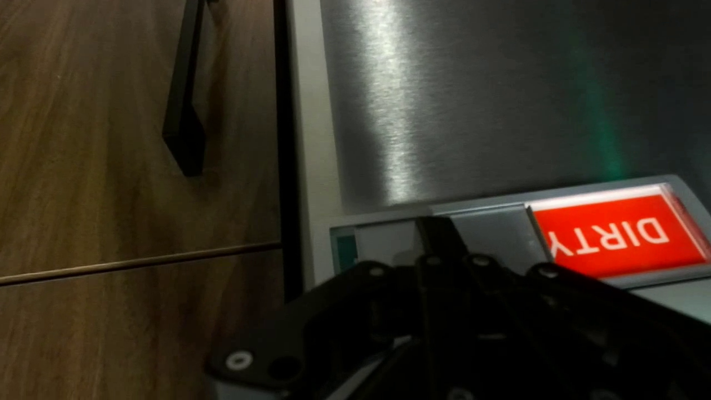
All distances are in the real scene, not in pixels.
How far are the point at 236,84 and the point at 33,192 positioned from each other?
137 mm

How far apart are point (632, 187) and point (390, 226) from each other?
118 mm

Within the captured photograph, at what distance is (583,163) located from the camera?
208 mm

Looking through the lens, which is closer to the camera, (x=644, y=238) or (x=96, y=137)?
(x=644, y=238)

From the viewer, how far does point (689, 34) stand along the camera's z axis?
0.272 m

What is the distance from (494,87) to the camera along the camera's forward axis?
0.243m

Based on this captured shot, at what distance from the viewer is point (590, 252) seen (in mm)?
177

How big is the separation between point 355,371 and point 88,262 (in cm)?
16.7

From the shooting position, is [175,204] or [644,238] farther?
[175,204]

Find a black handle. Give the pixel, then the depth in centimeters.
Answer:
[186,100], 23.3 centimeters

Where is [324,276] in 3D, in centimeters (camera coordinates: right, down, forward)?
(-1.4, 3.1, 17.0)

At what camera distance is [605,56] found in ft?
0.850

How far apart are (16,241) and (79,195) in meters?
0.037

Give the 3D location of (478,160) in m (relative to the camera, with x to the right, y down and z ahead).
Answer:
(0.062, -0.021, 0.210)

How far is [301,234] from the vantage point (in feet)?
0.633

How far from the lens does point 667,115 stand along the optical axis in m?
0.228

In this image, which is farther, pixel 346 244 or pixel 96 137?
pixel 96 137

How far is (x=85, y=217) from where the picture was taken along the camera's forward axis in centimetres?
22.3
